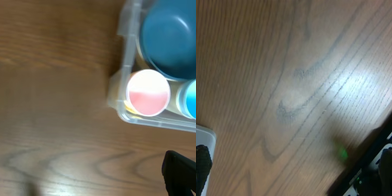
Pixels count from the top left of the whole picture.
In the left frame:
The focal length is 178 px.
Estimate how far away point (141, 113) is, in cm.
29.0
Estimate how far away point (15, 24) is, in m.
0.392
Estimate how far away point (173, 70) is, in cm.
38.4
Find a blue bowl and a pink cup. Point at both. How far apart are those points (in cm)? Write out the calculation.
Blue bowl: pixel (182, 35), depth ≈ 38.6 cm
Pink cup: pixel (148, 93), depth ≈ 29.3 cm
Gap in the image plane ≈ 17.4 cm
Depth gap = 38.6 − 29.3 = 9.3 cm
Straight-line distance = √(gap in the image plane² + depth gap²) = √(17.4² + 9.3²) = 19.7 cm
